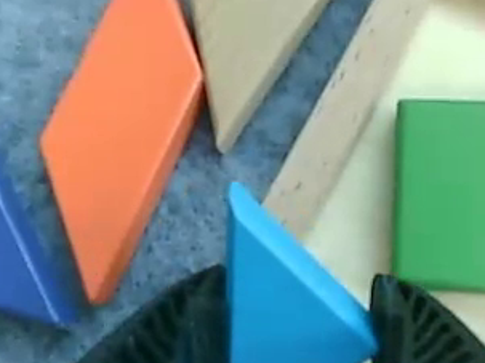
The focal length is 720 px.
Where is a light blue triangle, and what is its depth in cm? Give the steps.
Location: (274, 309)
Edges: (228, 322), (371, 326)
Span in the image = √((371 - 228)² + (326 - 322)²) = 143 px
Physical span ≈ 2.1 cm
Distance = focal length · physical span / span in the image = 720 · 2.1 / 143 = 10.6 cm
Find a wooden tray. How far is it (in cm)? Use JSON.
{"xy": [349, 85], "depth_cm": 13.8}
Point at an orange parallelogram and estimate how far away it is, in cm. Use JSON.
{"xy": [120, 143], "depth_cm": 14.1}
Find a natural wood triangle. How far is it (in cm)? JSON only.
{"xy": [256, 31], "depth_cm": 14.3}
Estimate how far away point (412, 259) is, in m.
0.129
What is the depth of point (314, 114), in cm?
13.8
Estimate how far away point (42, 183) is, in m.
0.151
